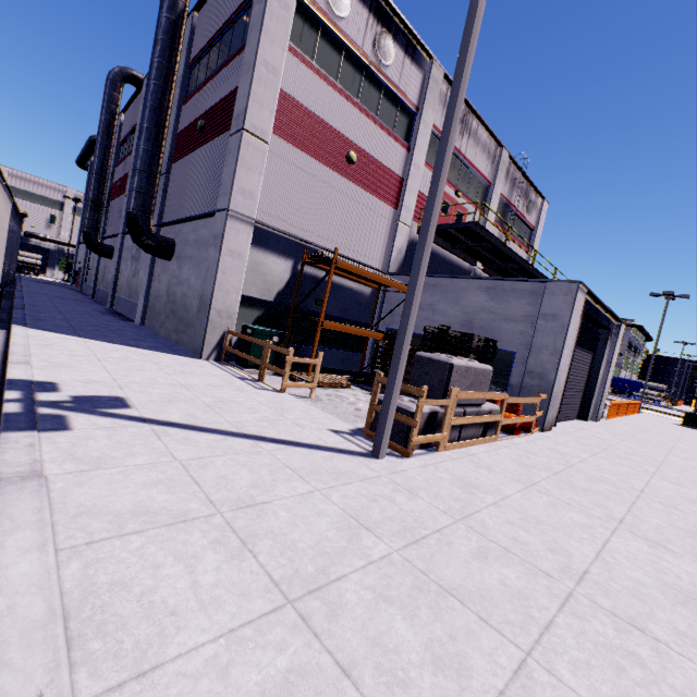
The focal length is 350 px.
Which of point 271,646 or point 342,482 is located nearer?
point 271,646

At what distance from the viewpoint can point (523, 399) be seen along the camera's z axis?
9.45m

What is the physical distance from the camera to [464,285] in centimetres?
1394

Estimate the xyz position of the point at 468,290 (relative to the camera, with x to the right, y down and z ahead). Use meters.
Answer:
(4.76, -2.31, 13.79)

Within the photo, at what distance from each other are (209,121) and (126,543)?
15.6m

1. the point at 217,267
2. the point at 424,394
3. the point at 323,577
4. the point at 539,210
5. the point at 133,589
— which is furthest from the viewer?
the point at 539,210

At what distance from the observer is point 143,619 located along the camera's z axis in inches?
86.3

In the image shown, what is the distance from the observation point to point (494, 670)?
235cm

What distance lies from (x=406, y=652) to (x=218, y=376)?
27.2 ft

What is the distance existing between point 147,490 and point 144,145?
1508 centimetres

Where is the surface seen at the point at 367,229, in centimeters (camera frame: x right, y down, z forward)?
(85, -531, 1553)

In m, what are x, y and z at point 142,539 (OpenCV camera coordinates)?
(-1.70, 1.57, 2.87)

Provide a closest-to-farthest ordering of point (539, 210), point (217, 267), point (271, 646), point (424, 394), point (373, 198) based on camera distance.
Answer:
point (271, 646), point (424, 394), point (217, 267), point (373, 198), point (539, 210)

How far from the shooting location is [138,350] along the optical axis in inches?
427

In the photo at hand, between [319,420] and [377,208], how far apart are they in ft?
38.1

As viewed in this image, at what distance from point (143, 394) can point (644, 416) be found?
3279 centimetres

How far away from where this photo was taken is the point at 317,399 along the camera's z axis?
391 inches

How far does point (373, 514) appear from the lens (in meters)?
4.02

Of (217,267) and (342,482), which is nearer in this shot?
(342,482)

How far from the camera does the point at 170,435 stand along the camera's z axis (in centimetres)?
504

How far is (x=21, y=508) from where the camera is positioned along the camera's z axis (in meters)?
2.90

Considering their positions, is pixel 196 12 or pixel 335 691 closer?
pixel 335 691

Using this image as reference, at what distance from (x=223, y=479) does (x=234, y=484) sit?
0.15 meters
